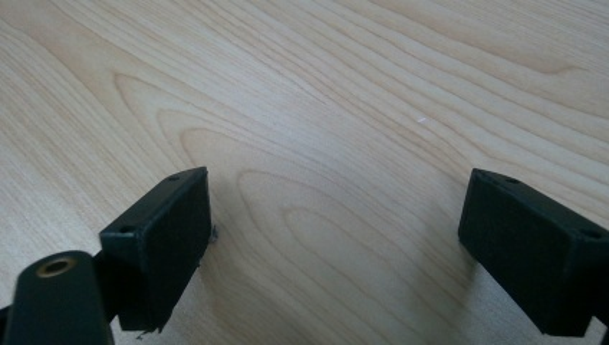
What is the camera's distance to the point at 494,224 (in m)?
0.076

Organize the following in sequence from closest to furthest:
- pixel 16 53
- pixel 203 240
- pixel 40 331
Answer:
pixel 40 331
pixel 203 240
pixel 16 53

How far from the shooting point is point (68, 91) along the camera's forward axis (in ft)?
0.425

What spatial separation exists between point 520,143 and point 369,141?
0.057m

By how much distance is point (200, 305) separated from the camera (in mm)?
92

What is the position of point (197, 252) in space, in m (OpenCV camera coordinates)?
(-0.028, 0.021, 0.082)

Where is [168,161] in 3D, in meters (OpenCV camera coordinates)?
(-0.049, -0.004, 0.114)

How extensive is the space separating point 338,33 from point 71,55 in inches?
4.77

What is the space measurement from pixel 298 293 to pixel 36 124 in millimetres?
121

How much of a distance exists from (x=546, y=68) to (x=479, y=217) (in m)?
0.097

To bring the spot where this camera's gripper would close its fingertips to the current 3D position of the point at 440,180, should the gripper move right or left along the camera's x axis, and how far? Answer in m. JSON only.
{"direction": "right", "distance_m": 0.039}

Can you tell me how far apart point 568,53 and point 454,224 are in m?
0.104

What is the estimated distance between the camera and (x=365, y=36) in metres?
0.143

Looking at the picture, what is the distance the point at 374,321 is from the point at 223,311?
1.72 inches

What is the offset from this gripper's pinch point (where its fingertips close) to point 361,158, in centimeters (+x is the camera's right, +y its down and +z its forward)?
(1.2, -1.1, 0.1)

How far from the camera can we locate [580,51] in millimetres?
139

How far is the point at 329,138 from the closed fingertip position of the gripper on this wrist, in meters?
0.020

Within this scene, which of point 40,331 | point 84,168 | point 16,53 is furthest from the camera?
point 16,53

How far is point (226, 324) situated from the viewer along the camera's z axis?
0.089 metres

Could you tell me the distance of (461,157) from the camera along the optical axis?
4.48 inches

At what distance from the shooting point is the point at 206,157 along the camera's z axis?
11.4 cm

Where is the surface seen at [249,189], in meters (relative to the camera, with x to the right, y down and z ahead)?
(-0.019, 0.006, 0.109)

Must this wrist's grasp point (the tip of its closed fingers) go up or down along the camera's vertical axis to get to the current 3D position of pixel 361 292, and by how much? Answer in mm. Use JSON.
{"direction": "down", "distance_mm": 29}

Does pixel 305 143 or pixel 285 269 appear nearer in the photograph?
pixel 285 269

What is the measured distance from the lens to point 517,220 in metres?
0.069

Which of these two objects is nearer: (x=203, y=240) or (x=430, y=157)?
(x=203, y=240)

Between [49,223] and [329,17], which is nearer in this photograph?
[49,223]
